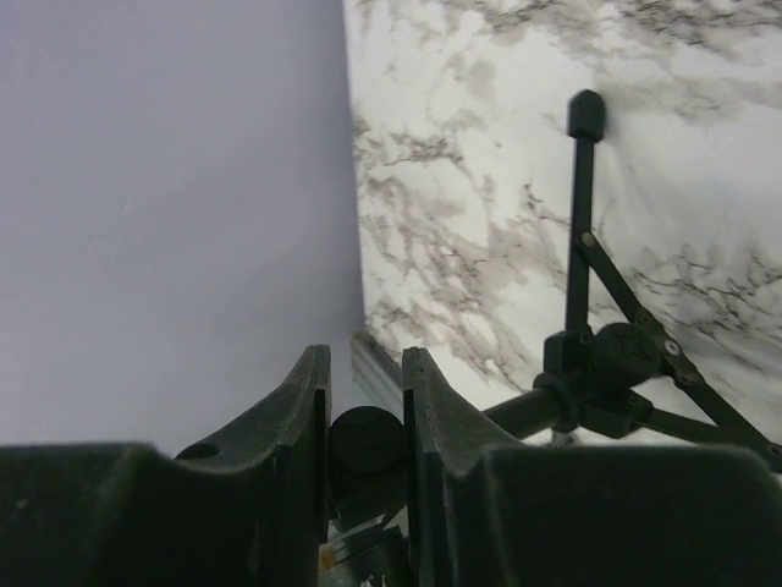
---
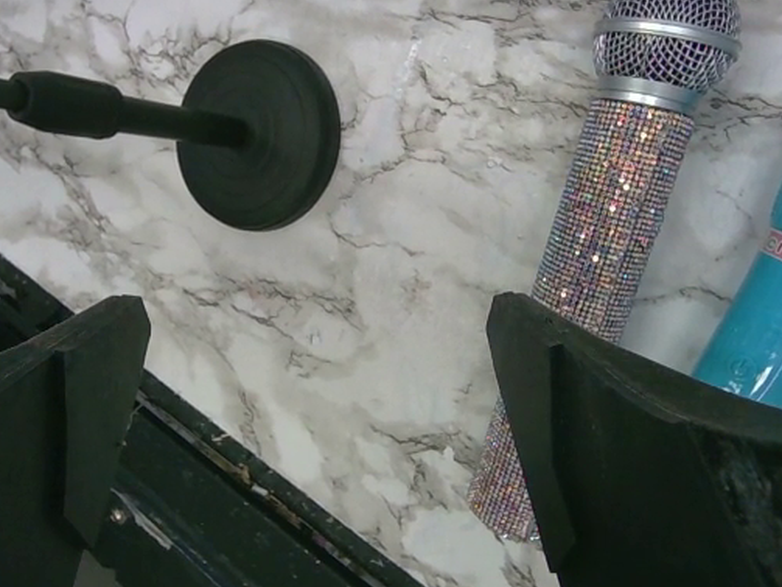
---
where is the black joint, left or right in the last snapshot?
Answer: left
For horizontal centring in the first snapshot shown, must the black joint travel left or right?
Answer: left
